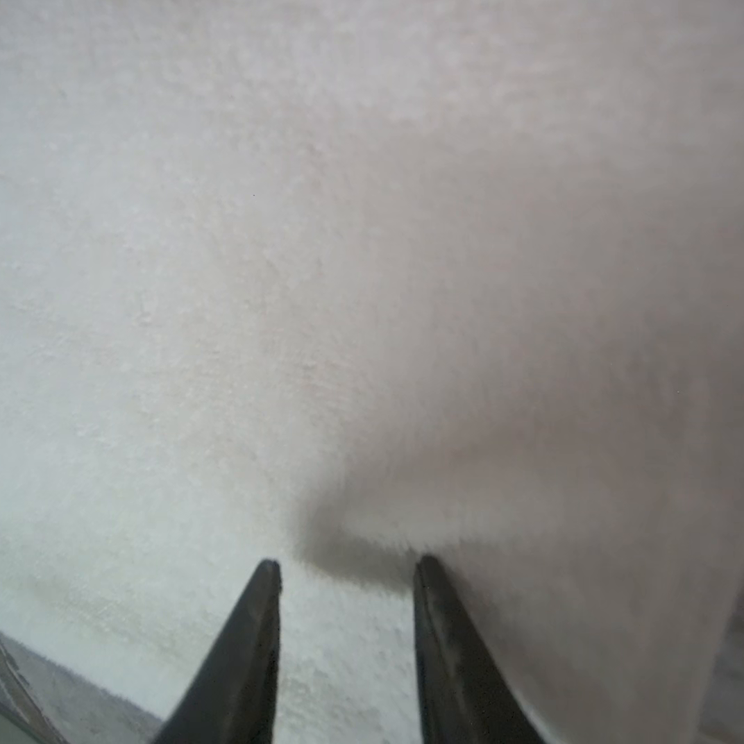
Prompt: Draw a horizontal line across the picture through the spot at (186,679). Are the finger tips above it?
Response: yes

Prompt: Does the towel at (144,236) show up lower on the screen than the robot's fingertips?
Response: no

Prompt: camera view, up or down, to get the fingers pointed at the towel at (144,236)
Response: up

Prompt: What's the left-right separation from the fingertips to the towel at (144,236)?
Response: 44 mm left

